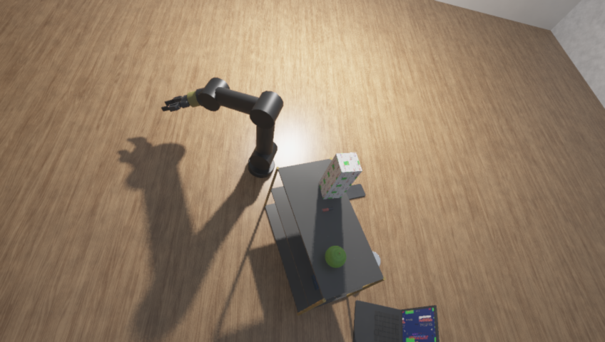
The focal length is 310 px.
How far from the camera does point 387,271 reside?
145.8 centimetres

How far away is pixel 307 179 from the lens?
1189mm

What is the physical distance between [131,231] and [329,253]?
2.737 ft

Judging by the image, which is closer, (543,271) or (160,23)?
(543,271)

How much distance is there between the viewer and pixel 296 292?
1301 millimetres

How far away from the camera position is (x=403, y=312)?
4.423 ft

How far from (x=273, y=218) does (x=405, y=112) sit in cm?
119.2

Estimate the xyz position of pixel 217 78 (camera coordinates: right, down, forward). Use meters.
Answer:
(-0.378, -0.410, 1.382)

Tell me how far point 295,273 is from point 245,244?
0.831ft

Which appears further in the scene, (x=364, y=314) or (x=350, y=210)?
(x=364, y=314)

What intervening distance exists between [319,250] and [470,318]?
0.914 m

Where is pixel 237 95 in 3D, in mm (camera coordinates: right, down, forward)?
(-265, -309, 1276)

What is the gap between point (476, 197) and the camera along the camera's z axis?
6.012ft

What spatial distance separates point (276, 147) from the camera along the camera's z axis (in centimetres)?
148.7

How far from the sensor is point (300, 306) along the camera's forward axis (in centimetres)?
127.8

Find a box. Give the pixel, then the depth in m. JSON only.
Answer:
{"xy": [339, 175], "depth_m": 1.014}

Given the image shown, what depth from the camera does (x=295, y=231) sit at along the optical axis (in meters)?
1.253

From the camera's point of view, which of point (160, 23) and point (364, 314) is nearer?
point (364, 314)
